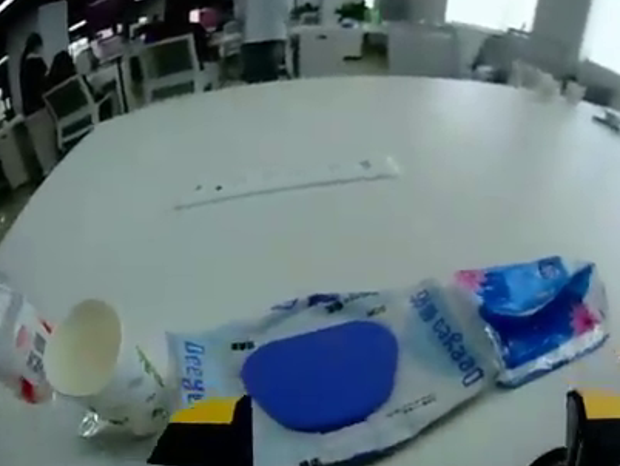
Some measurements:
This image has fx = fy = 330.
### From the viewpoint of this shot, is the point at 497,281 under 60 cm away? Yes or no?
Yes.

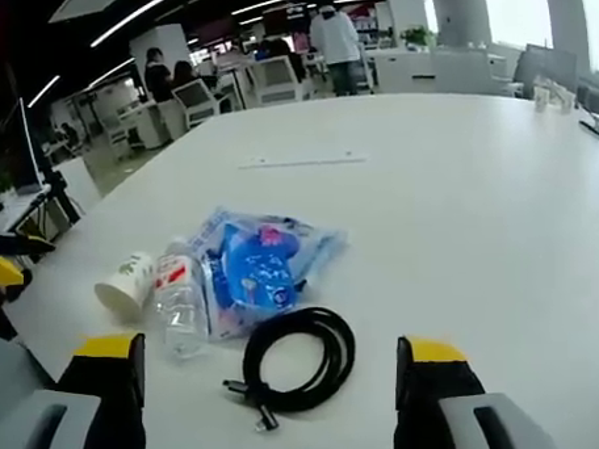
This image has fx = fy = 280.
### From the viewpoint of this shot, is the point at 455,296 under 58 cm away? Yes or no?
Yes.

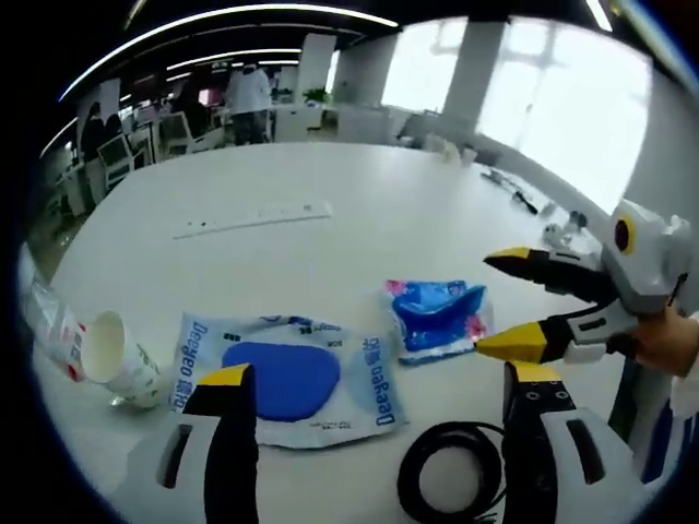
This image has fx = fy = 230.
### From the viewpoint of this shot, is the point at 450,234 under 30 cm away? Yes or no?
No.

